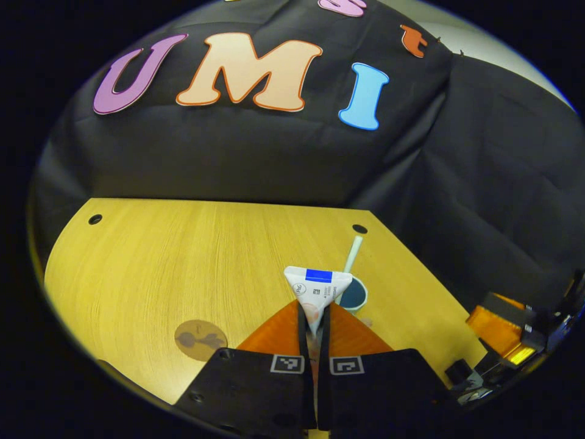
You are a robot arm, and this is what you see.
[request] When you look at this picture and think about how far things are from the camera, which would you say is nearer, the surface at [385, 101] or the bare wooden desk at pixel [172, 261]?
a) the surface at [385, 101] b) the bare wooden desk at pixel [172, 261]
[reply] b
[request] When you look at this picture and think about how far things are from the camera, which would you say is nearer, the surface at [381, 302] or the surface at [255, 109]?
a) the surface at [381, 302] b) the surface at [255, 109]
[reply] a
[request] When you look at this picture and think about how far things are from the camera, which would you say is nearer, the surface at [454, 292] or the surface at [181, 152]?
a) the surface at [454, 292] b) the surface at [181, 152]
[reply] b
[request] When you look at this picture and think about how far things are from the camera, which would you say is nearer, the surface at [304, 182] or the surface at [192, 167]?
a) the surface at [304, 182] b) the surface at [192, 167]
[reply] b
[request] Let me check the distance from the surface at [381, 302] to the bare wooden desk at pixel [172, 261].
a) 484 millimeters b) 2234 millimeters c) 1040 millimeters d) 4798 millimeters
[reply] a
